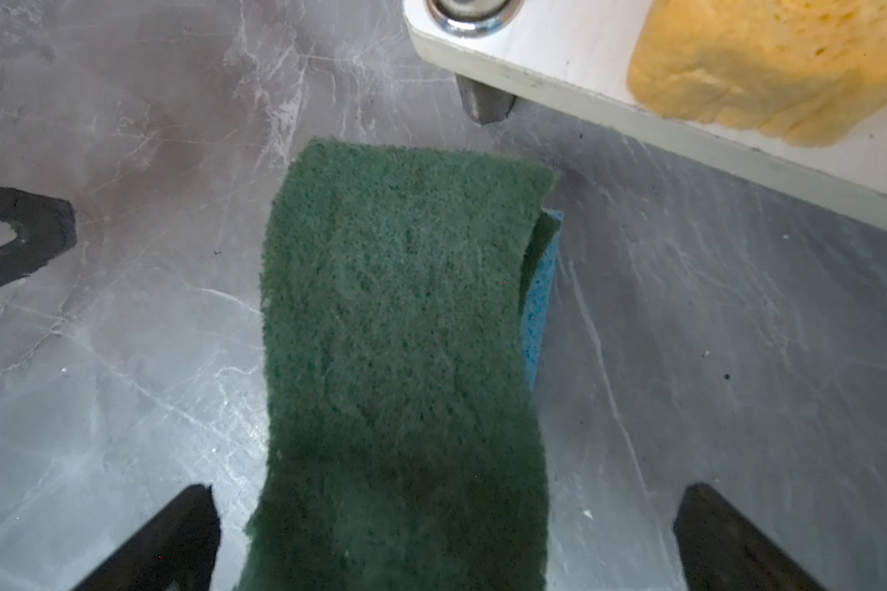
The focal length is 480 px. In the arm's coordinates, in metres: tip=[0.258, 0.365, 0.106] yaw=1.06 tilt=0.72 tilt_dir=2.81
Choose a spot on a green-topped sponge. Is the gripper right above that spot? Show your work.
Green-topped sponge: at (420, 349)
Going straight down, the gripper lands at: (484, 439)
Gap right in the image ≈ -0.009 m
Gap up in the image ≈ 0.029 m
Image right, in the arm's axes = (cos(yaw), sin(yaw)) = (cos(1.06), sin(1.06)) = (0.489, 0.872)
Image up, in the arm's axes = (-sin(yaw), cos(yaw)) = (-0.872, 0.489)
Move = gap right × image right + gap up × image up = -0.009 × (0.489, 0.872) + 0.029 × (-0.872, 0.489) = (-0.030, 0.006) m
New position = tip + move = (0.258, 0.365) + (-0.030, 0.006) = (0.228, 0.371) m
Length of the move = √((-0.030)² + 0.006²) = 0.031 m
Lined up (within 0.02 m)? 0.031 ≥ 0.02, so no
